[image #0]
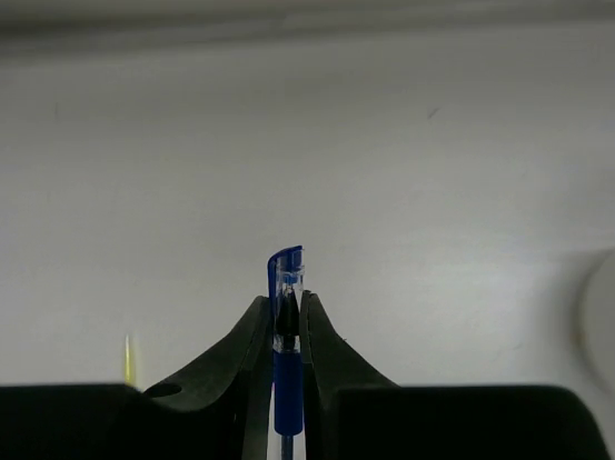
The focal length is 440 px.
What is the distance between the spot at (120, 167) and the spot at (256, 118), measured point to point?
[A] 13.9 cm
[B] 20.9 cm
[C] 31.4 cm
A
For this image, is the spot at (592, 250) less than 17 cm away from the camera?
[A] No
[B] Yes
A
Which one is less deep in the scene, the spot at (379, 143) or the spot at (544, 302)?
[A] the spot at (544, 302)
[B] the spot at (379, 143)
A
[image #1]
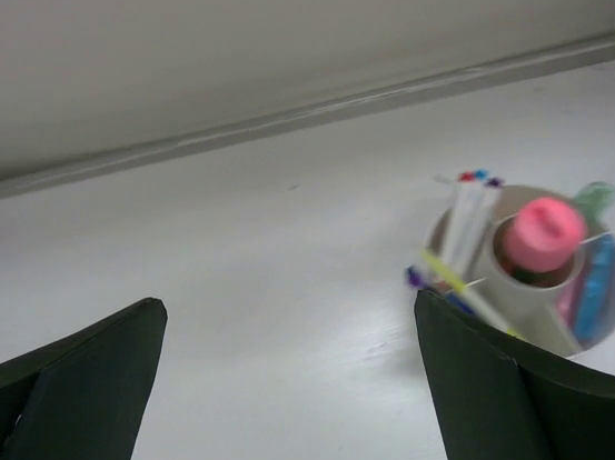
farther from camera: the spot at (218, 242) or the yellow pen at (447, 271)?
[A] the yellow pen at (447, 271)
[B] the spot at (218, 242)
B
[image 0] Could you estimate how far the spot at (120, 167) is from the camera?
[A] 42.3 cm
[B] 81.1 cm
A
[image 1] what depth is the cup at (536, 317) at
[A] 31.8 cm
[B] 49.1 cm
A
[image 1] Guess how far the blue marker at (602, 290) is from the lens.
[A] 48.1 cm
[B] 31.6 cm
B
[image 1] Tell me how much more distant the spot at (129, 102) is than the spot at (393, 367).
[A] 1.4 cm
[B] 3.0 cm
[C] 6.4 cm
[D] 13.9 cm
D
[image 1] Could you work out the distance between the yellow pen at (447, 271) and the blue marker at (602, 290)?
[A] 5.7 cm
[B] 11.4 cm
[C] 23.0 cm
B
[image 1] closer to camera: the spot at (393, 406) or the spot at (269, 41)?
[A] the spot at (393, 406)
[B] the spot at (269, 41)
A
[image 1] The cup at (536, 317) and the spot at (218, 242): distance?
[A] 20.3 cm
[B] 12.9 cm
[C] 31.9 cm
C
